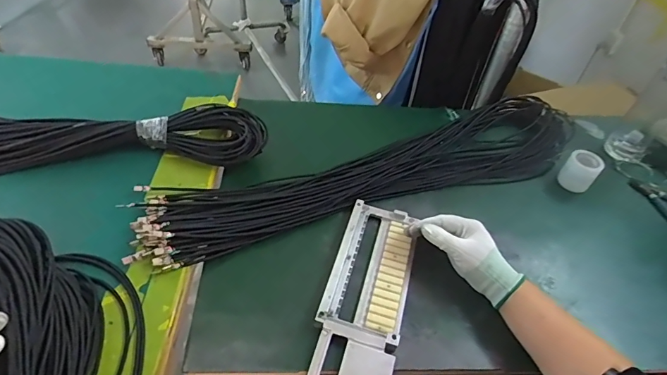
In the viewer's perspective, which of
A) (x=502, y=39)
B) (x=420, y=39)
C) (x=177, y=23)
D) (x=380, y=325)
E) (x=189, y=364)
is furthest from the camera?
(x=177, y=23)

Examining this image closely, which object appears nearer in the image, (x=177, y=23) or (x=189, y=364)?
(x=189, y=364)

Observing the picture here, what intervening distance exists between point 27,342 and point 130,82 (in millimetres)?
601

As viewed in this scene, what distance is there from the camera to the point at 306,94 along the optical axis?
1.496m

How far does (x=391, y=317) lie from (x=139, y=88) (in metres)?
0.663

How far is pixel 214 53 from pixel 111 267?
1888 millimetres

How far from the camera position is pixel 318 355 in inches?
18.46

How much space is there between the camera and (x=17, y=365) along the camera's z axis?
0.343 metres

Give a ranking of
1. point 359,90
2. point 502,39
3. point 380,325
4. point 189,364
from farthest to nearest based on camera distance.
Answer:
point 359,90 → point 502,39 → point 380,325 → point 189,364

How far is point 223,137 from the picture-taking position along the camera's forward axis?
2.242 feet

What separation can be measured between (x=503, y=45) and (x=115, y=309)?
72.9 cm

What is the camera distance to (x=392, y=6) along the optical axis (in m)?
0.822

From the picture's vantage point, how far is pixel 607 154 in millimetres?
782

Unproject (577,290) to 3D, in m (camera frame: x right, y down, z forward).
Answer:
(0.333, 0.141, 0.571)

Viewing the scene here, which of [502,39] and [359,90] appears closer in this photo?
[502,39]

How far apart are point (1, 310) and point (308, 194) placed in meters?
0.372

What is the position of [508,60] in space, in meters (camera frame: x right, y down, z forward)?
(0.323, -0.234, 0.774)

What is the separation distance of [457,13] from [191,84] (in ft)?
1.718

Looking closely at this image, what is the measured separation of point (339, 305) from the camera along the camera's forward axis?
0.511 meters

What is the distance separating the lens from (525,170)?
0.722m

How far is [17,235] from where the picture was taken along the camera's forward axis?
0.399 meters

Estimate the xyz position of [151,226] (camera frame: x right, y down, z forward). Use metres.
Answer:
(-0.229, 0.049, 0.527)

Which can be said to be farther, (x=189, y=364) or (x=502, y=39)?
(x=502, y=39)
